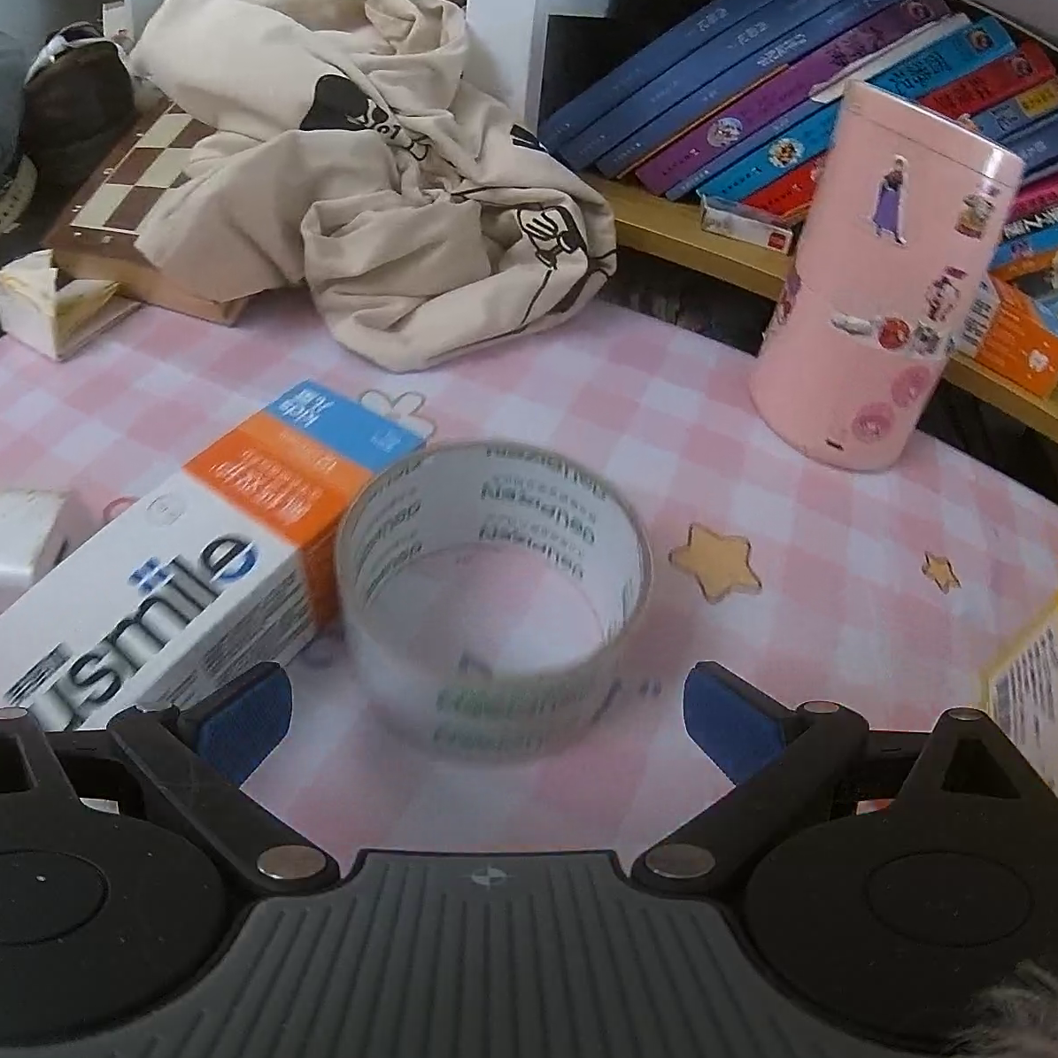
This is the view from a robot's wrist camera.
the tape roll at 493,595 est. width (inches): 3.1
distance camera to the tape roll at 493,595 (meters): 0.213
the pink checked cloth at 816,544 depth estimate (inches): 9.4
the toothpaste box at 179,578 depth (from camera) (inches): 6.2
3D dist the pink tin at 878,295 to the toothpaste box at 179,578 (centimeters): 26.1
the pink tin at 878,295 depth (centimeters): 21.6
